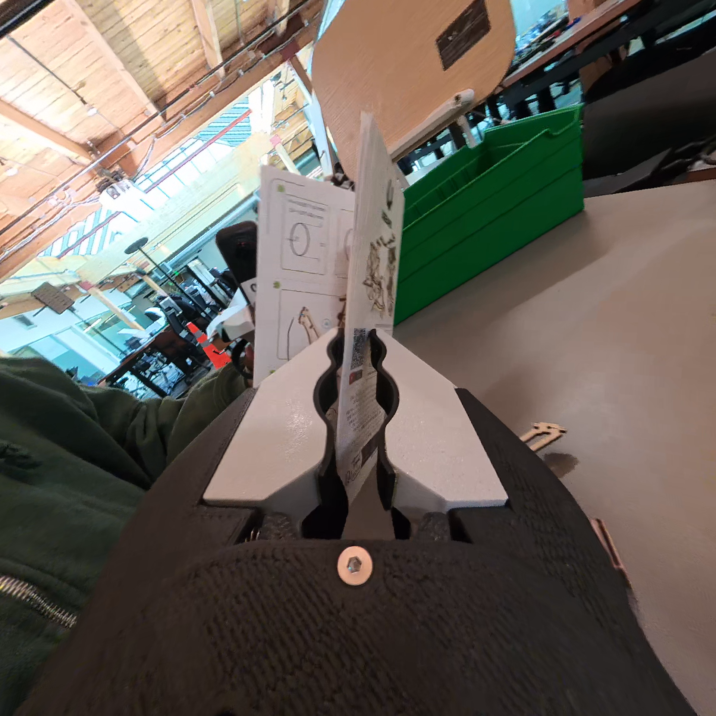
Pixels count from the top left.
I'm trying to tell which is farther from the camera, the spot at (x=2, y=252) or the spot at (x=238, y=479).
=> spot at (x=2, y=252)
Compute the norm of the vector from the spot at (x=566, y=205) to the spot at (x=238, y=479). [mm] Digits only.
=> 425
What's the z-distance of the spot at (x=465, y=226) from the camera (mm)? Digits only.
=> 338
how much deeper in the frame is the spot at (x=166, y=36) than the spot at (x=78, y=524)
[mm] Digits only.
=> 3592
whether the spot at (x=219, y=62) is farther from the viewer than the spot at (x=566, y=205)
Write 1 for yes and 0 for no.
=> 1
